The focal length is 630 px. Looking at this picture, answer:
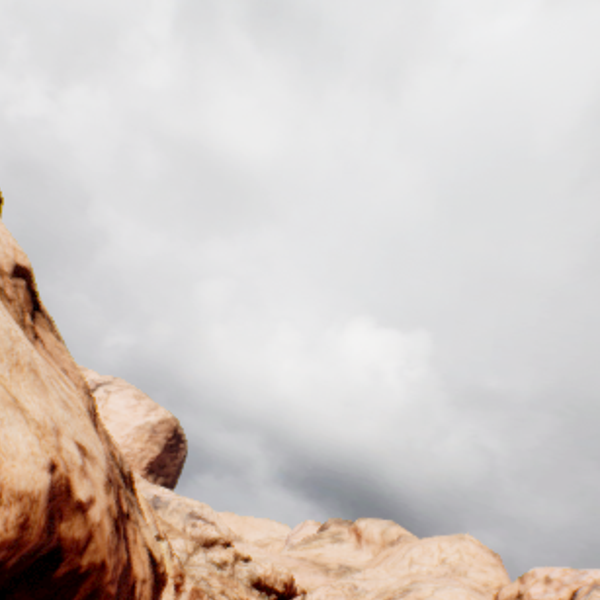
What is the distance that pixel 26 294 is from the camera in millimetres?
9910

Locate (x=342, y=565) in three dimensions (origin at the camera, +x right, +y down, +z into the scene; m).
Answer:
(3.61, 21.64, 48.87)

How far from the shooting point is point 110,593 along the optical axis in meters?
7.56

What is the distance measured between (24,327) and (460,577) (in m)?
33.9

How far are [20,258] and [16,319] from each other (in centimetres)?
162

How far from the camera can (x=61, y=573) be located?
641 cm

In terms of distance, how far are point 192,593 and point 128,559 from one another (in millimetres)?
26557

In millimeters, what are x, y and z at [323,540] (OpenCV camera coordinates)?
(2475, 23700, 59415)

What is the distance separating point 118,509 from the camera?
907cm

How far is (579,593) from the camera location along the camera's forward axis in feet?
71.4

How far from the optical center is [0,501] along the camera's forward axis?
5214 mm

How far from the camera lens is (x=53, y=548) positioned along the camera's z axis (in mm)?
6104

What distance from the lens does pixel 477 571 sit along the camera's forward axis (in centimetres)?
3669

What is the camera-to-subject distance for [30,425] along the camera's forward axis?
6.39 meters

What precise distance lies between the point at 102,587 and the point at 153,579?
11.4 ft

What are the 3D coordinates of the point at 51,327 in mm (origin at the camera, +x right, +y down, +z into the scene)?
(-4560, 580, 11959)
